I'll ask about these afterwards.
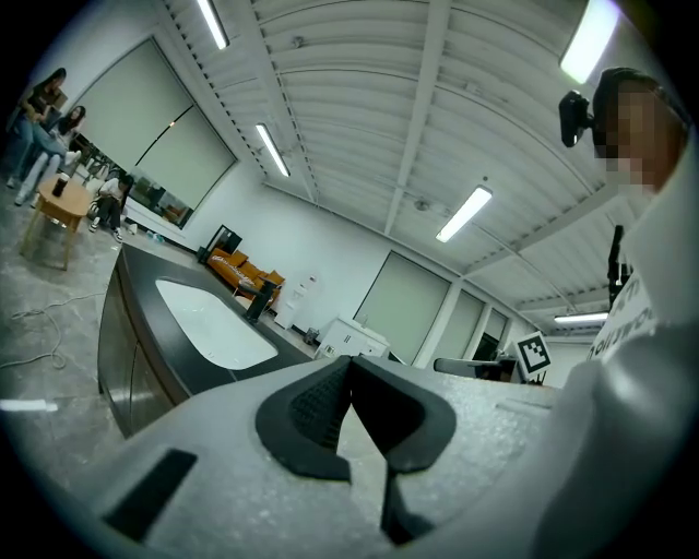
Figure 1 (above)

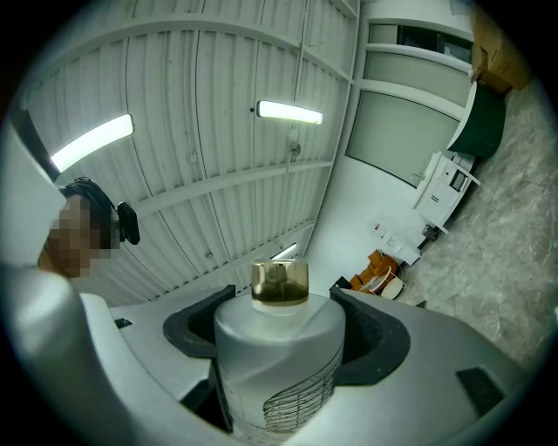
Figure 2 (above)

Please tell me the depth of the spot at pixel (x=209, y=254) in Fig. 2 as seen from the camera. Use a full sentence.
Measured from the camera, the spot at pixel (x=209, y=254) in Fig. 2 is 2.33 metres away.

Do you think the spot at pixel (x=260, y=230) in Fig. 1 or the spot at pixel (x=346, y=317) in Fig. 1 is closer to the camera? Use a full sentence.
Of the spot at pixel (x=260, y=230) in Fig. 1 and the spot at pixel (x=346, y=317) in Fig. 1, the camera is closer to the spot at pixel (x=346, y=317) in Fig. 1.

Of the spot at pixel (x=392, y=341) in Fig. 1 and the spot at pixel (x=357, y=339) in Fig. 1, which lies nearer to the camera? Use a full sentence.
The nearer to the camera, of the spot at pixel (x=392, y=341) in Fig. 1 and the spot at pixel (x=357, y=339) in Fig. 1, is the spot at pixel (x=357, y=339) in Fig. 1.

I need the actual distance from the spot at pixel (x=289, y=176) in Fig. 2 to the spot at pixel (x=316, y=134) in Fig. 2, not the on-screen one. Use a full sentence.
The real-world distance between the spot at pixel (x=289, y=176) in Fig. 2 and the spot at pixel (x=316, y=134) in Fig. 2 is approximately 1.04 metres.

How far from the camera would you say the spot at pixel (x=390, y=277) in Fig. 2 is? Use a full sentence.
The distance between the camera and the spot at pixel (x=390, y=277) in Fig. 2 comes out to 2.18 metres.

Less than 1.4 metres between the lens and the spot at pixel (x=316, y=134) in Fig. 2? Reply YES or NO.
NO

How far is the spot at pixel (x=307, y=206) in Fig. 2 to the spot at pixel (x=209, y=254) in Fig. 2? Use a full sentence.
The segment joining the spot at pixel (x=307, y=206) in Fig. 2 and the spot at pixel (x=209, y=254) in Fig. 2 has a length of 2.73 metres.

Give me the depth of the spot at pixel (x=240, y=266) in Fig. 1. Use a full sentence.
Looking through the camera, the spot at pixel (x=240, y=266) in Fig. 1 is about 3.47 metres away.

